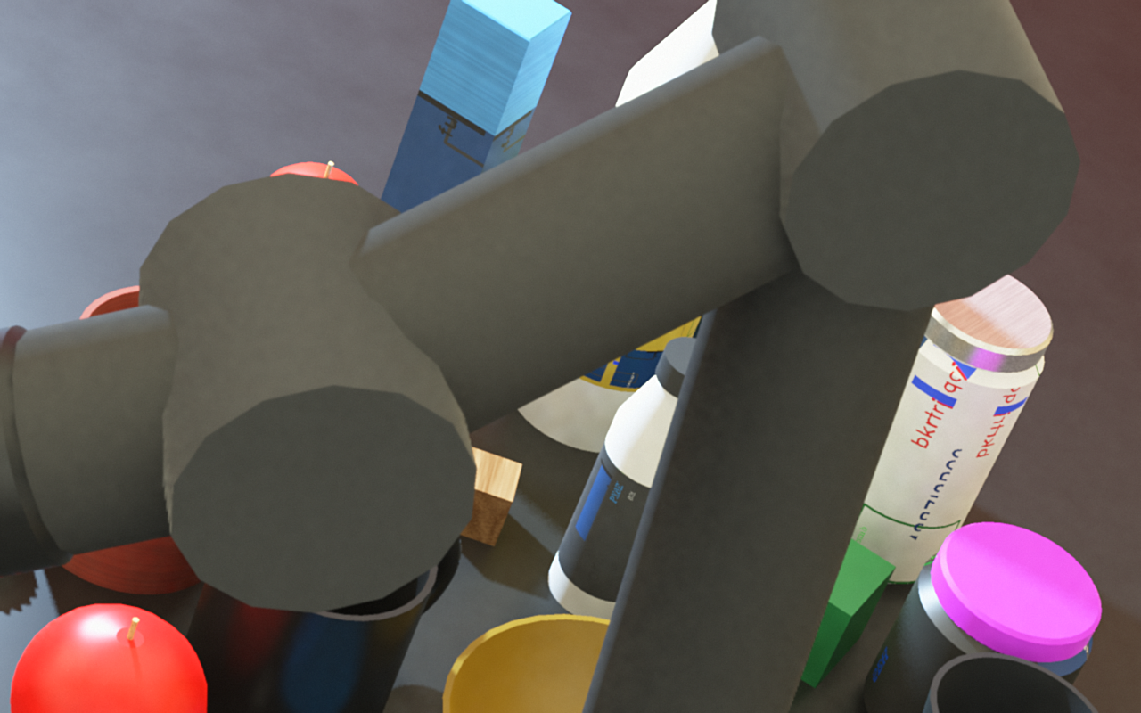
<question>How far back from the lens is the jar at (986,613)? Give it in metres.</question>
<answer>1.51</answer>
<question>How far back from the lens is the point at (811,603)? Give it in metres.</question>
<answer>1.02</answer>
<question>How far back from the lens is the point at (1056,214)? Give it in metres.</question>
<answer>0.91</answer>
